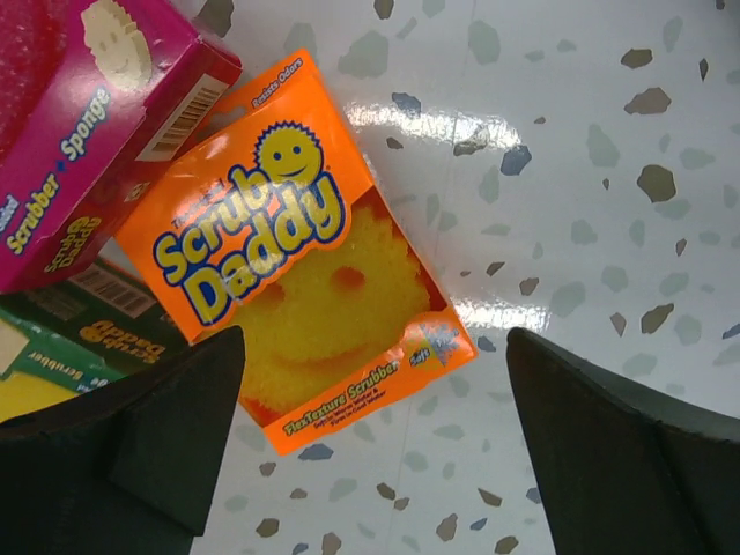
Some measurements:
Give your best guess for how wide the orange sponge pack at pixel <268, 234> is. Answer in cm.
Approximately 9.9 cm.

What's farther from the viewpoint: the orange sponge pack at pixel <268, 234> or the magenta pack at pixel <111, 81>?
Looks like the orange sponge pack.

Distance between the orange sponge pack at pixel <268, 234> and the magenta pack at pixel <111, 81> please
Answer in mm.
Just about 72 mm.

